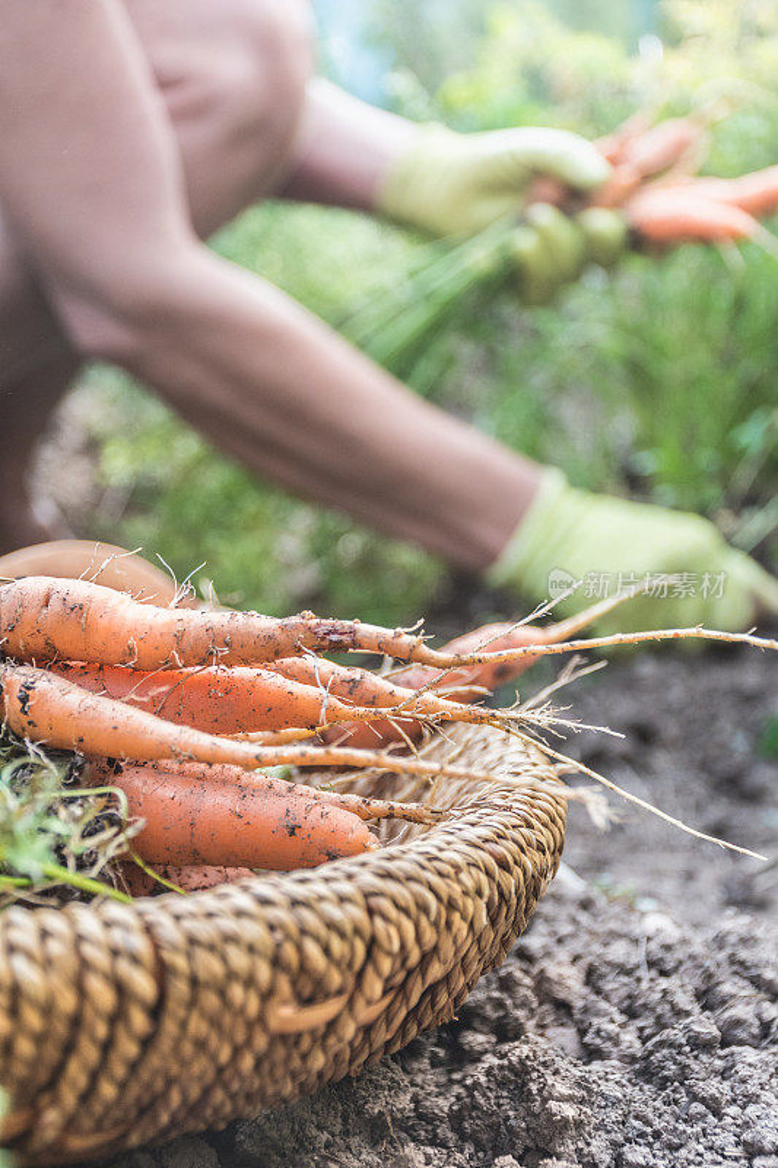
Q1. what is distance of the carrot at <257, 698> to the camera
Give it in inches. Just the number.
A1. 24.6

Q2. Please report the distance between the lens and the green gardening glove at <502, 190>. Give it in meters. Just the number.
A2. 1.048

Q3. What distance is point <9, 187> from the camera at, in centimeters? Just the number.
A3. 66.6

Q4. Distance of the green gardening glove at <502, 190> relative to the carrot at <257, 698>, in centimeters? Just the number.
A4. 54.3

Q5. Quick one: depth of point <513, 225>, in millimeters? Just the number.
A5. 1054

